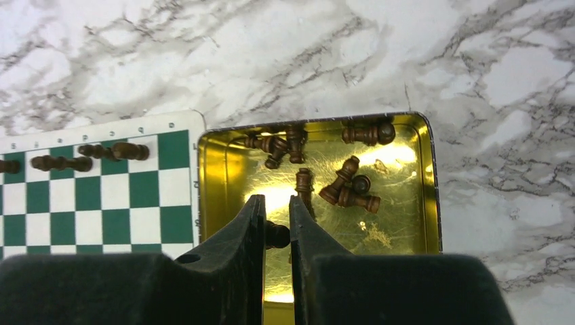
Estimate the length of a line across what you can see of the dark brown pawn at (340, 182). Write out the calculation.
Physical size ~ 4.2 cm
Edges: (326, 200), (359, 159)
Apparent size = sqrt((359 - 326)**2 + (200 - 159)**2) = 53 px
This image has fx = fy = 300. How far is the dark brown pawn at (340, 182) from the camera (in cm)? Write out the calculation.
Depth = focal length * physical size / apparent size = 300 * 4.2 / 53 = 23.8 cm
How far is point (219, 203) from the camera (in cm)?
25.4
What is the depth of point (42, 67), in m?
0.349
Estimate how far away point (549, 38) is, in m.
0.219
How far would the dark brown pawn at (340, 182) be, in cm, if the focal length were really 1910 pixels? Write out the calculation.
Depth = focal length * physical size / apparent size = 1910 * 4.2 / 53 = 151.4 cm
